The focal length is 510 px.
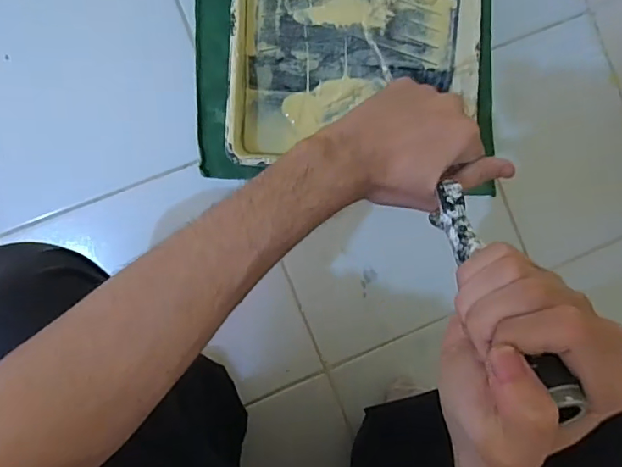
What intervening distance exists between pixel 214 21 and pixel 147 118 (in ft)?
0.48

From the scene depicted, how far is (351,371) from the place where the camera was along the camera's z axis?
0.65m

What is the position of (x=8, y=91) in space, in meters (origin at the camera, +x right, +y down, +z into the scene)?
(-0.359, -0.168, 0.589)

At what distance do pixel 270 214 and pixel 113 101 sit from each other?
434mm

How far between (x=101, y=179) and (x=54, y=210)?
0.215ft

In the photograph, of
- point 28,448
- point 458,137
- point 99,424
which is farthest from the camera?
point 458,137

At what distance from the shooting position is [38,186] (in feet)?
2.02

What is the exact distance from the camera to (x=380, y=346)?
65.4 cm

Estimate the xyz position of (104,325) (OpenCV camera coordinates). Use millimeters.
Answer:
(-102, 45, 256)

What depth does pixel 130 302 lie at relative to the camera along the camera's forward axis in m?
0.27

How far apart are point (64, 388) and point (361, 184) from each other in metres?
0.20

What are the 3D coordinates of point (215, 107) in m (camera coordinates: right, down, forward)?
(-0.117, -0.154, 0.611)

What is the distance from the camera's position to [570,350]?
22.4cm

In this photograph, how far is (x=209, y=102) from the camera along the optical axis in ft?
1.99

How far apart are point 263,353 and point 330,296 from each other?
10.7cm

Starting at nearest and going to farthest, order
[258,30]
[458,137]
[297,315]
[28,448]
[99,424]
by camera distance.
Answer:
1. [28,448]
2. [99,424]
3. [458,137]
4. [258,30]
5. [297,315]

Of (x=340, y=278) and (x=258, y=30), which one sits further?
(x=340, y=278)

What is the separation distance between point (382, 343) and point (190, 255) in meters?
0.42

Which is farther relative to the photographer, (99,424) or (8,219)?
(8,219)

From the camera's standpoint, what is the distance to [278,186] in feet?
1.01

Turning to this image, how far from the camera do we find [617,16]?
2.095ft

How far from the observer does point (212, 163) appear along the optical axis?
1.992 ft
